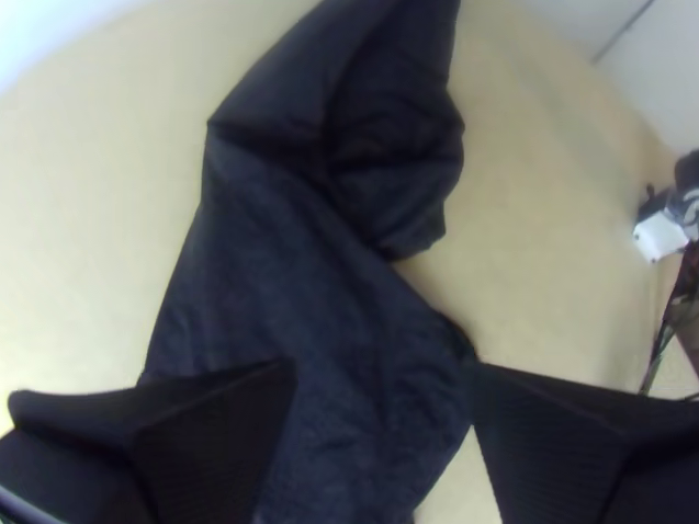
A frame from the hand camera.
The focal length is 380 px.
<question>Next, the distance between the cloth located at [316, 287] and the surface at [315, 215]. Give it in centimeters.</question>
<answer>It comes to 5.5 cm.</answer>
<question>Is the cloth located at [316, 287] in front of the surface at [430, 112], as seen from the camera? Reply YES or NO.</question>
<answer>YES</answer>
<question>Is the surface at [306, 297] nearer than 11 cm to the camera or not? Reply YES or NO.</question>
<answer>NO</answer>
